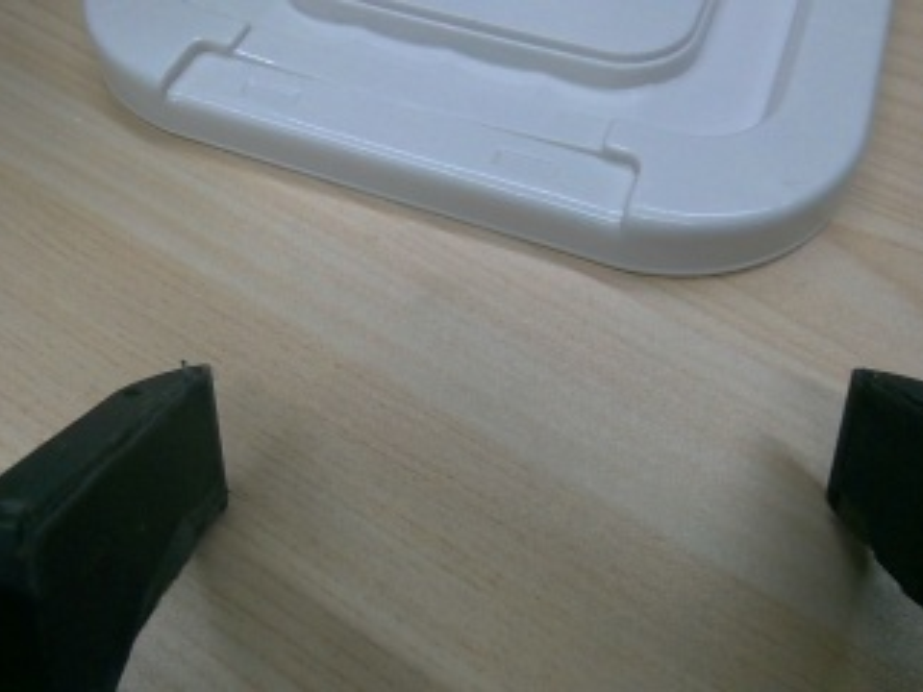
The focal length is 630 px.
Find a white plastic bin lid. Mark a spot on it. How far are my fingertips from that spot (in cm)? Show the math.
Where the fingertips would meet: at (518, 382), depth ≈ 11.2 cm
White plastic bin lid: at (638, 131), depth ≈ 11.4 cm
Ahead = object depth − fingertip depth = 11.4 − 11.2 = 0.2 cm
Right of the fingertips ≈ 2.2 cm
Down from the fingertips ≈ -4.6 cm
Distance = √(ahead² + right² + down²) = √(0.2² + 2.2² + (-4.6)²) = 5.1 cm
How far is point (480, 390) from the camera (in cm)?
10.5
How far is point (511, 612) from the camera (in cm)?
8.9
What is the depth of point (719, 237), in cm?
10.7
